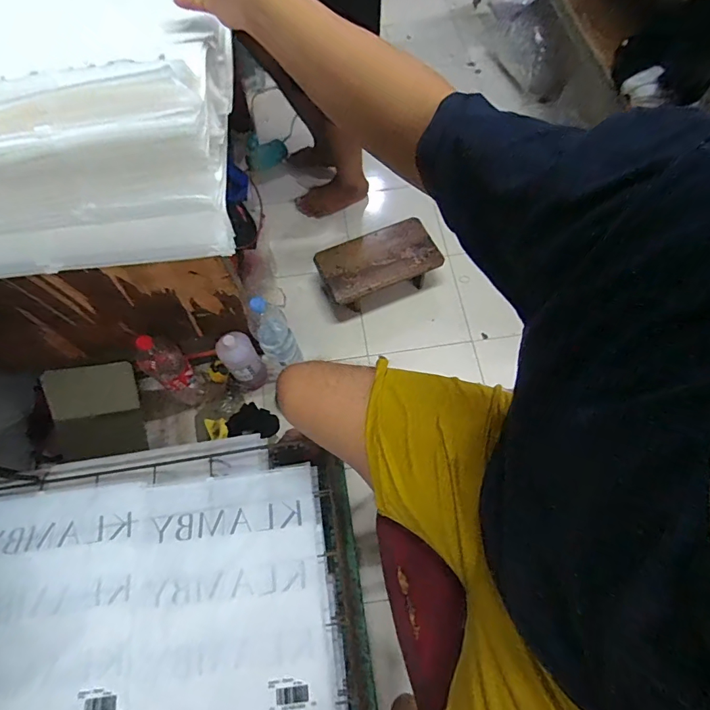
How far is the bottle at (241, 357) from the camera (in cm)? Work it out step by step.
Endpoints: (225, 334), (258, 388)
Physical span ≈ 15.8 cm
Span in the image = sqrt((258 - 225)^2 + (388 - 334)^2) = 63 px
Focal length ≈ 430 px
Distance = focal length * physical span / span in the image = 430 * 15.8 / 63 = 107.8 cm
